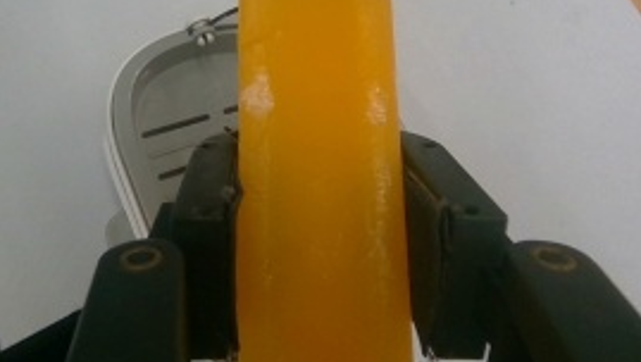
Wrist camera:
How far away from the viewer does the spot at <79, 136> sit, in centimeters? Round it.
The depth is 21 cm.
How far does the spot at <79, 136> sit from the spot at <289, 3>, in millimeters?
roughly 155 mm
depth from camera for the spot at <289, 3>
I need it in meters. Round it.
0.09 m from the camera.
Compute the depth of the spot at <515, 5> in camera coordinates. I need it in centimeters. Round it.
25 cm, roughly.
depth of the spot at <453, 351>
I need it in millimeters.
Its depth is about 84 mm.
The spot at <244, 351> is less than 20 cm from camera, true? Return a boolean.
true
